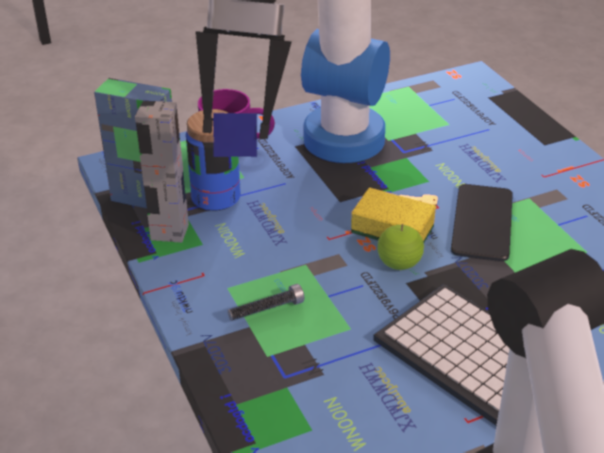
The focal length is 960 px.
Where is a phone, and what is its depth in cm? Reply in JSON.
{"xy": [482, 223], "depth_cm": 131.4}
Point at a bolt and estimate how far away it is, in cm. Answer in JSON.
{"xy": [268, 303], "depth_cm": 117.7}
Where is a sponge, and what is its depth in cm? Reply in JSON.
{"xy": [391, 213], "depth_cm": 128.5}
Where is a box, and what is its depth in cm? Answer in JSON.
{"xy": [162, 170], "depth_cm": 122.6}
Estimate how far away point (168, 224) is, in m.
1.279
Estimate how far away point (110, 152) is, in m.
1.316
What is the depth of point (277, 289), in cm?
122.1
